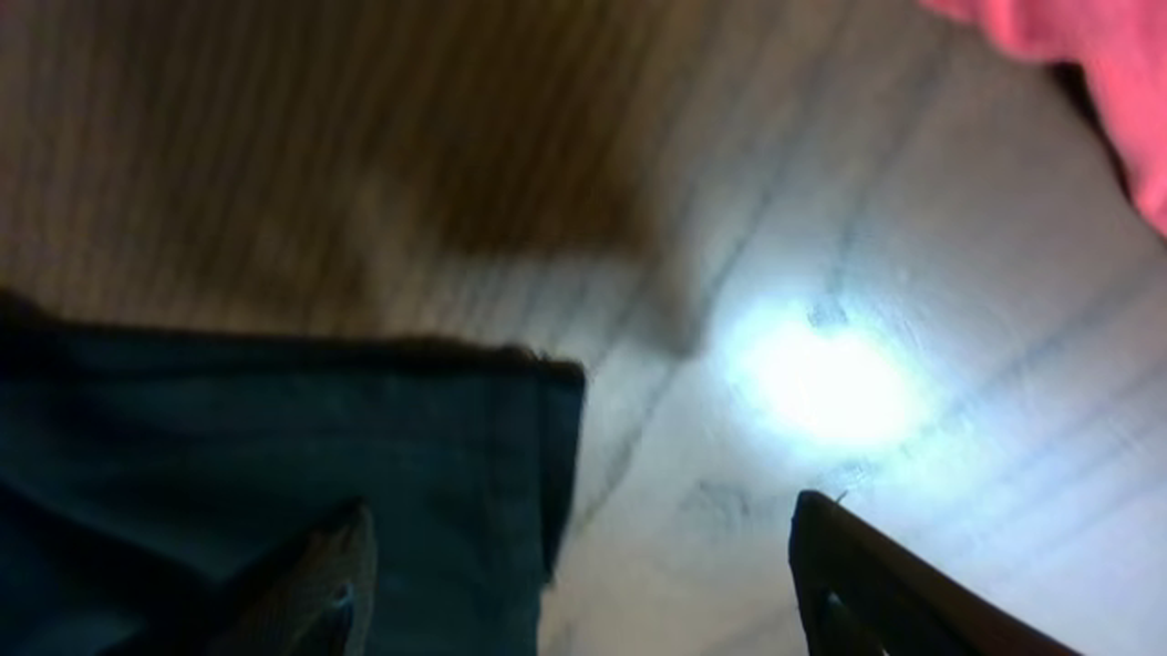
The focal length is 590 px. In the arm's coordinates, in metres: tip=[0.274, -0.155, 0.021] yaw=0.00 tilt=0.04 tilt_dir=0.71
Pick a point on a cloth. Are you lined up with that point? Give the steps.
Cloth: pixel (188, 440)
Where the gripper would land: (573, 429)
Offset right in the image ≈ -0.080 m
Offset up in the image ≈ 0.000 m
Image right, in the arm's axes = (cos(yaw), sin(yaw)) = (cos(0.00), sin(0.00)) = (1.000, 0.000)
Image up, in the arm's axes = (-sin(yaw), cos(yaw)) = (0.000, 1.000)
Move = offset right × image right + offset up × image up = -0.080 × (1.000, 0.000) + 0.000 × (0.000, 1.000) = (-0.080, 0.000) m
Goal = tip + move = (0.274, -0.155) + (-0.080, 0.000) = (0.194, -0.155) m
Length of the move = √((-0.080)² + 0.000²) = 0.080 m
Lined up (within 0.02 m)? 0.080 ≥ 0.02, so no
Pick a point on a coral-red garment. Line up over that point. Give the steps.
Coral-red garment: pixel (1104, 35)
Where the gripper would land: (573, 429)
Offset right in the image ≈ 0.080 m
Offset up in the image ≈ 0.075 m
Image right, in the arm's axes = (cos(yaw), sin(yaw)) = (cos(0.00), sin(0.00)) = (1.000, 0.000)
Image up, in the arm's axes = (-sin(yaw), cos(yaw)) = (0.000, 1.000)
Move = offset right × image right + offset up × image up = 0.080 × (1.000, 0.000) + 0.075 × (0.000, 1.000) = (0.080, 0.075) m
Goal = tip + move = (0.274, -0.155) + (0.080, 0.075) = (0.354, -0.080) m
Length of the move = √(0.080² + 0.075²) = 0.110 m
Lined up before moving (within 0.02 m)? 0.110 ≥ 0.02, so no
